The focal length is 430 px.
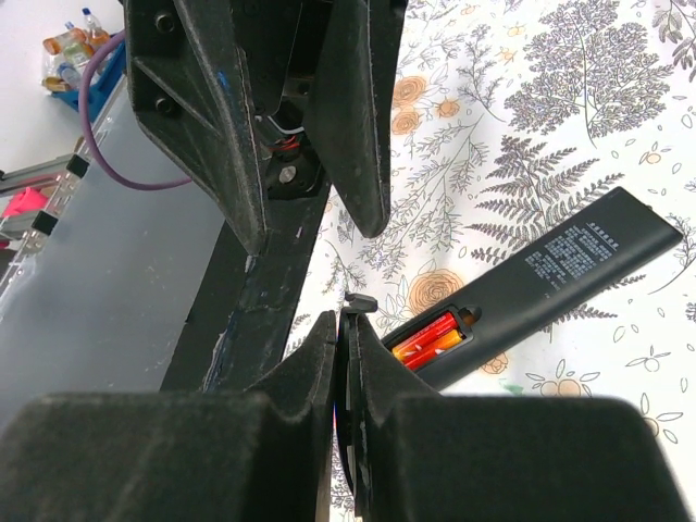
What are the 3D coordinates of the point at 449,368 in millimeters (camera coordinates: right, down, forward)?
(59, 59, 247)

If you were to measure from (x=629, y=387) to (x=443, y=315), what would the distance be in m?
0.102

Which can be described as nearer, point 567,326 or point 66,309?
point 567,326

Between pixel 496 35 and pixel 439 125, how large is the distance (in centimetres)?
10.6

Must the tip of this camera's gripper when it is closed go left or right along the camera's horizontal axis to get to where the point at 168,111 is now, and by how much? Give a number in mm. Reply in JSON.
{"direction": "left", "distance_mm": 67}

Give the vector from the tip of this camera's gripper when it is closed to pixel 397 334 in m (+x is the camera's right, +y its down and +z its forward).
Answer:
(0.032, 0.024, 0.118)

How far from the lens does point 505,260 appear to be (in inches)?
10.96

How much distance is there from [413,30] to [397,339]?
34.0 cm

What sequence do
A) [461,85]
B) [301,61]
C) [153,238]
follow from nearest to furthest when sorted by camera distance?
1. [301,61]
2. [461,85]
3. [153,238]

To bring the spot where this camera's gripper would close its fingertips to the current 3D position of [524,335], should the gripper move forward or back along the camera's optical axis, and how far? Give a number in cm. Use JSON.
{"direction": "forward", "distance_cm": 9.5}

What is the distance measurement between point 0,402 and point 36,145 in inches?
73.54

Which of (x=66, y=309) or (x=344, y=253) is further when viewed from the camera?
(x=66, y=309)

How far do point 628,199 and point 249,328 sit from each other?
284 millimetres

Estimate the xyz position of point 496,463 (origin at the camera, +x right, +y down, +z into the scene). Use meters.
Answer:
(0.011, 0.015, 0.031)

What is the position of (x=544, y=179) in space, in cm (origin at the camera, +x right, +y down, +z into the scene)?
(13.4, -5.9, 29.2)

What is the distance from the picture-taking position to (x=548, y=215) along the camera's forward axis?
0.278 m

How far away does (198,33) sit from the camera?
4.62 inches

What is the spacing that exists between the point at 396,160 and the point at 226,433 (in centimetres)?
35.0

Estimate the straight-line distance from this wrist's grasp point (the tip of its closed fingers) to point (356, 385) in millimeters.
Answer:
51

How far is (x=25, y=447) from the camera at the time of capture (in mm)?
32

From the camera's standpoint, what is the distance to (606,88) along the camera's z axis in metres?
0.302

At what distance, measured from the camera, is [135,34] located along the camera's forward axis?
0.140 m

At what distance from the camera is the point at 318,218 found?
1.261 ft

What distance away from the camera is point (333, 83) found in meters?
0.163

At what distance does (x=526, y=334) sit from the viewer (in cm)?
24.4

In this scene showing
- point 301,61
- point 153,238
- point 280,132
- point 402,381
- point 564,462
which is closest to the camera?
point 564,462

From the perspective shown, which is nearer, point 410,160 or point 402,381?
point 402,381
